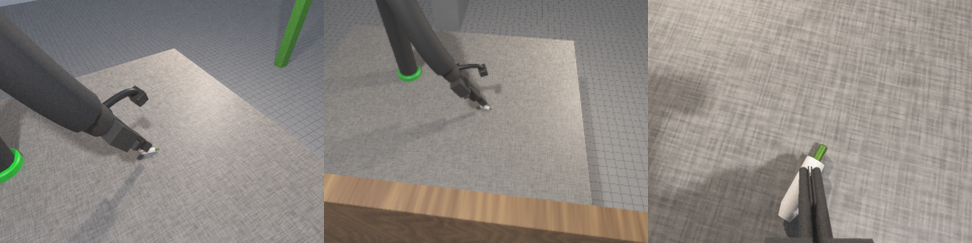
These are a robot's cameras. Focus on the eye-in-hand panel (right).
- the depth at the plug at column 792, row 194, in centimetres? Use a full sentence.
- The camera sees the plug at column 792, row 194 at a depth of 14.5 cm.
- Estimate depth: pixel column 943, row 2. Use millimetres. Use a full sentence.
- In camera coordinates, pixel column 943, row 2 has a depth of 200 mm.
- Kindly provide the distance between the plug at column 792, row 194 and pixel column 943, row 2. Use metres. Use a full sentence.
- Measured in 3D, the distance from the plug at column 792, row 194 to pixel column 943, row 2 is 0.188 m.
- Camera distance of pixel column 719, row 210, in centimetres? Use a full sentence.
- Measured from the camera, pixel column 719, row 210 is 15.1 cm away.
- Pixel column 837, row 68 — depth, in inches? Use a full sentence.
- Pixel column 837, row 68 lies at roughly 7.1 in from the camera.
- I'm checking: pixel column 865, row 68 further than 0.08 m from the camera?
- yep
